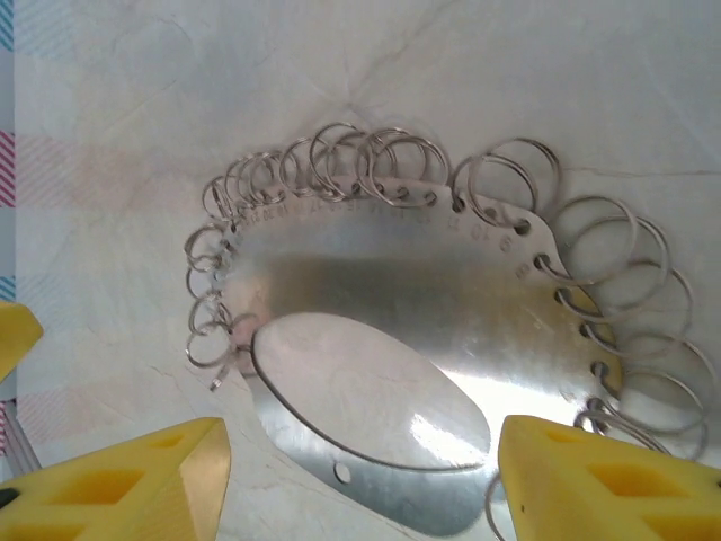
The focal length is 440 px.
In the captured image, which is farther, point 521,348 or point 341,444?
point 341,444

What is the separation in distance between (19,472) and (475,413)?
25.05 inches

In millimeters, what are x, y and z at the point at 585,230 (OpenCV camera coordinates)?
(57, -10, 109)

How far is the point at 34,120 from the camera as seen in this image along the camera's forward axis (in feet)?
1.331

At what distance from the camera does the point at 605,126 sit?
0.105 metres

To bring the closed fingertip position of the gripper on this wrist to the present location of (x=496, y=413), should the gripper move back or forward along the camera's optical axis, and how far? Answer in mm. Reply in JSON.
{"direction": "forward", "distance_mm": 35}

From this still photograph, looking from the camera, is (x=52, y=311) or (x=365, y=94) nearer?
(x=365, y=94)

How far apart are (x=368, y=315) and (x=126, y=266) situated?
0.207m

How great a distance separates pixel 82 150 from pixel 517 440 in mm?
364

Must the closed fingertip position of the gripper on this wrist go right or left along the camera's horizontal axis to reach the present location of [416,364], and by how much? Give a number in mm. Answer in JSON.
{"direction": "right", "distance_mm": 18}

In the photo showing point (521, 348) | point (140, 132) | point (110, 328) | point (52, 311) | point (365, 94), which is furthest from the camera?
point (52, 311)

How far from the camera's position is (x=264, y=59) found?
186 mm

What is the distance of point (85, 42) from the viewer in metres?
0.315

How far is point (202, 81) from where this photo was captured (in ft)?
0.714

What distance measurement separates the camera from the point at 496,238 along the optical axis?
124mm

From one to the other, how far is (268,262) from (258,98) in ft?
0.231

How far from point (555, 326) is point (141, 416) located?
275 millimetres

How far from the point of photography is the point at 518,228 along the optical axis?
0.120m

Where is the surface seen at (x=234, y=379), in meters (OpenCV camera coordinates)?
(-0.059, 0.052, 0.215)

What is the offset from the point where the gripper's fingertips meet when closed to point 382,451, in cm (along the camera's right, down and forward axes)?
(0.8, 2.9, 6.4)

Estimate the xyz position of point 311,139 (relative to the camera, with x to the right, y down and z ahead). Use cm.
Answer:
(-1.7, -5.1, 17.0)

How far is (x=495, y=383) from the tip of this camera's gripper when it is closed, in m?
0.052

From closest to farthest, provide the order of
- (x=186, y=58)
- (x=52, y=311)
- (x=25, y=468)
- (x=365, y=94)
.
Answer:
(x=365, y=94) < (x=186, y=58) < (x=52, y=311) < (x=25, y=468)

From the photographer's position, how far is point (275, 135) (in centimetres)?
18.4

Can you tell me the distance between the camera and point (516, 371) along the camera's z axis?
0.123m

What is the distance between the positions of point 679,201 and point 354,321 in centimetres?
10.2

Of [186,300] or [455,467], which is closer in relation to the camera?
[455,467]
